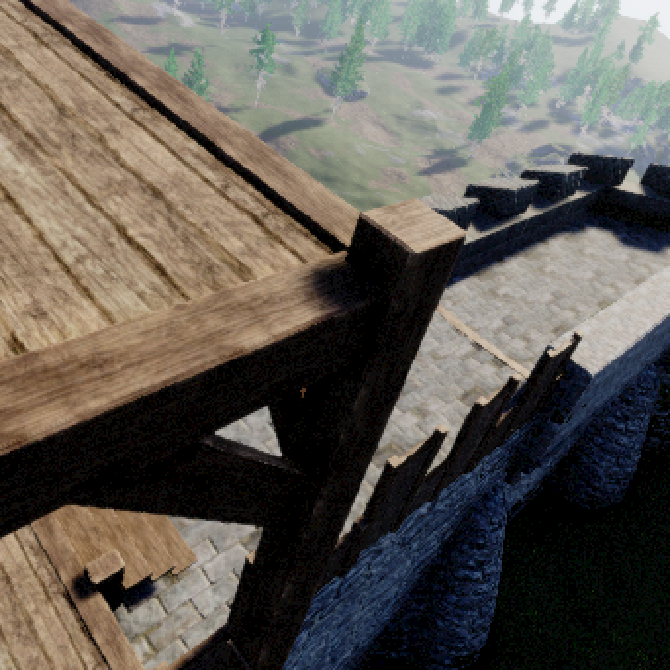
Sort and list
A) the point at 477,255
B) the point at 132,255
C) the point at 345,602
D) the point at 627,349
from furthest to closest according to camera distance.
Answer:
the point at 477,255 → the point at 627,349 → the point at 345,602 → the point at 132,255

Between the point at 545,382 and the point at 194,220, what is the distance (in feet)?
32.7

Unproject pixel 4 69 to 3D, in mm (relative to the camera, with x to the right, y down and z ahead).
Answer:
(-1596, -1292, 2892)

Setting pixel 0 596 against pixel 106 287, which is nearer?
pixel 106 287

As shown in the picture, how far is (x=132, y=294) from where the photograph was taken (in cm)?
191

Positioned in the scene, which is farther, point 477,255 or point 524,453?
point 477,255

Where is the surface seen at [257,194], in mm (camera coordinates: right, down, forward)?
(-324, -596, 2562)

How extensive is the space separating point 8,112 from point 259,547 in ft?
7.90

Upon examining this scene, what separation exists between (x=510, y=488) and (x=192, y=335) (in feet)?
51.9

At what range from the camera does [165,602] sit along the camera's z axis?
7868mm

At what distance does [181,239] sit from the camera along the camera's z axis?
2185 millimetres

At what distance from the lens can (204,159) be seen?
2.69m

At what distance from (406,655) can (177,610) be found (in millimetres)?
9850

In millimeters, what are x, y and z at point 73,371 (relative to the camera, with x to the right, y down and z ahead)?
(-647, 80, 1567)

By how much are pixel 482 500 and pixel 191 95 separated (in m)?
12.4

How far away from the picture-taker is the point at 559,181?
56.1ft

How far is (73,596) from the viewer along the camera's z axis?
6937 millimetres

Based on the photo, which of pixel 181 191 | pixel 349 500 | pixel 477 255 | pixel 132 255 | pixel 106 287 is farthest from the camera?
pixel 477 255

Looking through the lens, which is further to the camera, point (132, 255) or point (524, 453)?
point (524, 453)

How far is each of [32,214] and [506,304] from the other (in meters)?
13.6

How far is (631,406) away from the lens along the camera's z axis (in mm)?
19311

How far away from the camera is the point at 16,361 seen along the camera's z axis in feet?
5.07

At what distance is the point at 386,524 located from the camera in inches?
362
